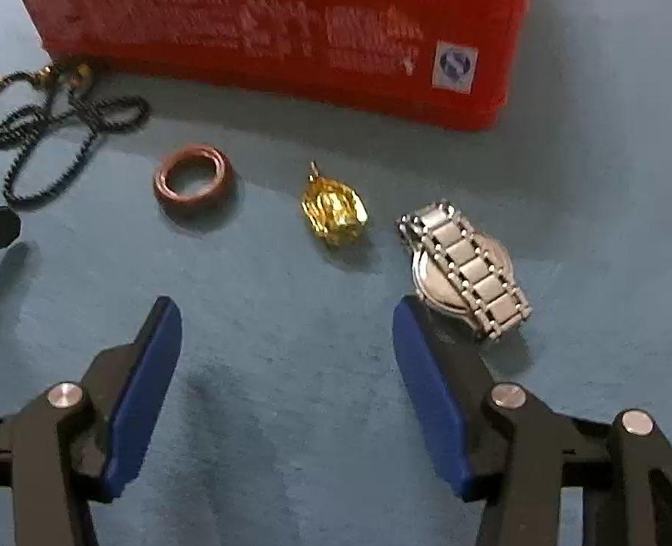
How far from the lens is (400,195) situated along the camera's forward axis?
0.159 m

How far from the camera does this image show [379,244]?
15.0 centimetres

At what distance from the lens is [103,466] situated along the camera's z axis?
0.063 metres

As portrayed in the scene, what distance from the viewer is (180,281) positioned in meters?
0.144

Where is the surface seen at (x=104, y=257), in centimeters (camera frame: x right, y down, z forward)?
(-8.0, -0.3, 14.8)

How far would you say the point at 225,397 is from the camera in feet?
0.420

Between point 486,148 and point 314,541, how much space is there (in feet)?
0.479

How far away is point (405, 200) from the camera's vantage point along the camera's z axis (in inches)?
6.22

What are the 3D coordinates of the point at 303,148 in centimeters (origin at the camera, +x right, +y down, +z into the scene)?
(-1.2, -4.6, 16.9)

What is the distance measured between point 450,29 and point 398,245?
0.074 meters

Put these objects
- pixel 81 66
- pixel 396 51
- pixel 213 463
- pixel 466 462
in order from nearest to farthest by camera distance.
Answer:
pixel 466 462, pixel 213 463, pixel 396 51, pixel 81 66

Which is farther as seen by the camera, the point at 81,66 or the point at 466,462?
the point at 81,66

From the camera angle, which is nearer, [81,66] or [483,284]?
[483,284]

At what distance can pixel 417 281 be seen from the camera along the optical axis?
0.137 m

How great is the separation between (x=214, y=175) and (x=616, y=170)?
161mm

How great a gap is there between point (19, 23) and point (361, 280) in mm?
293

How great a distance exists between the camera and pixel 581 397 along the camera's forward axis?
125 millimetres

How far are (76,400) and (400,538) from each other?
0.088m

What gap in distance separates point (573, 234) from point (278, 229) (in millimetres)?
104

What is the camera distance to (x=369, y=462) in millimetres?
120

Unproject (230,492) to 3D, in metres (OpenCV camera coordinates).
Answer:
(-0.027, 0.062, 0.115)

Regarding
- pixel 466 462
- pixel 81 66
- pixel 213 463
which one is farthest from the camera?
pixel 81 66

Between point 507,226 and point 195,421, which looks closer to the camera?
point 195,421
